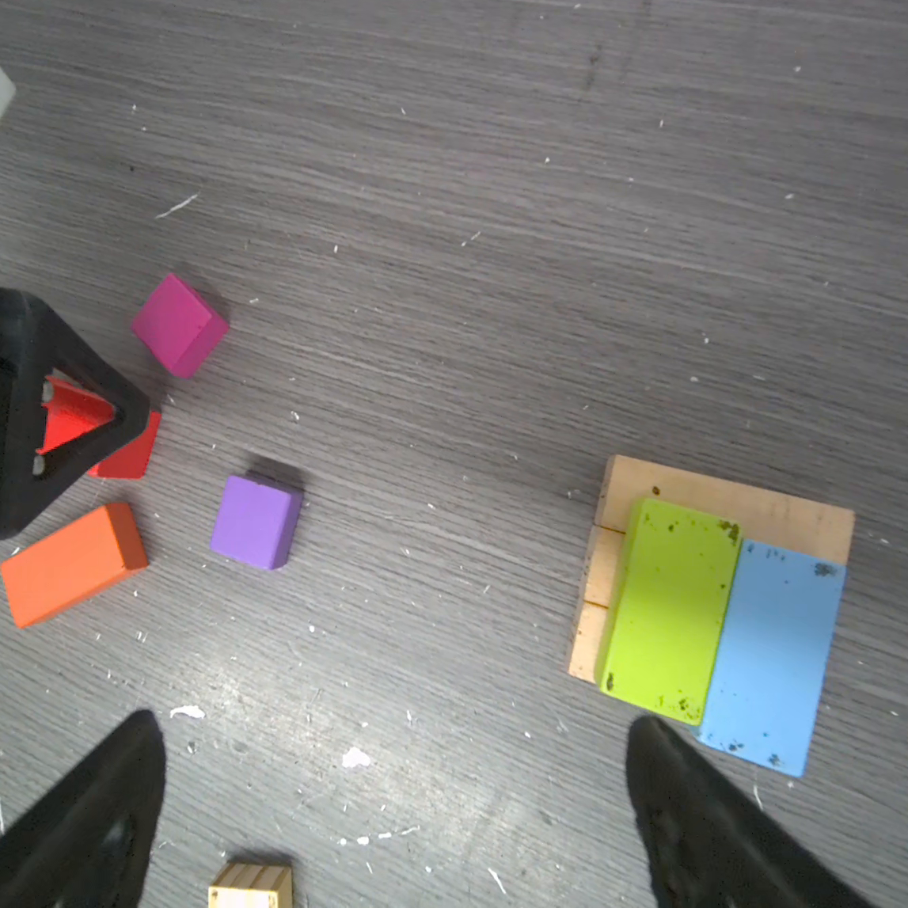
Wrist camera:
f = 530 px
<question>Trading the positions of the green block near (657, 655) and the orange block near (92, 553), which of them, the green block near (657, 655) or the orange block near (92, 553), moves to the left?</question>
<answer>The green block.</answer>
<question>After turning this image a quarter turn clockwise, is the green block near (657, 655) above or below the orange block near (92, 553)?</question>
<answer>Below.</answer>
